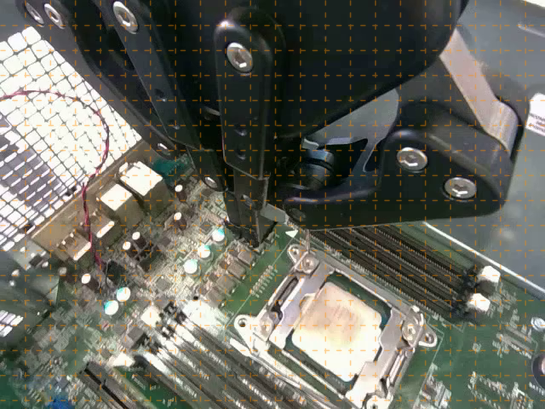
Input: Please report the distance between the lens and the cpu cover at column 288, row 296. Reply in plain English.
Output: Its depth is about 20.3 cm.
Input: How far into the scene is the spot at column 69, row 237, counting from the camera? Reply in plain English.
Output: I'd estimate 21.2 cm.
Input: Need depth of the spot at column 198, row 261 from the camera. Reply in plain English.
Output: That's 21.6 cm.
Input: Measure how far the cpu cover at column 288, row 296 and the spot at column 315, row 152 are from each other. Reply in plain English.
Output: My estimate is 11.8 cm.
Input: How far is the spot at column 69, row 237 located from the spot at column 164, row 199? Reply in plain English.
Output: Best guess: 6.3 cm.
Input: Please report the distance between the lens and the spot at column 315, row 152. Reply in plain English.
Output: Roughly 10.9 cm from the viewpoint.
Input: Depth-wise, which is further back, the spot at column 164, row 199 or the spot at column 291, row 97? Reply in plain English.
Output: That would be the spot at column 164, row 199.
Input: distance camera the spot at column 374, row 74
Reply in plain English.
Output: Roughly 6.0 cm.
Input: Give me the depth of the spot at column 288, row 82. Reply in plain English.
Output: I'd say 7.0 cm.
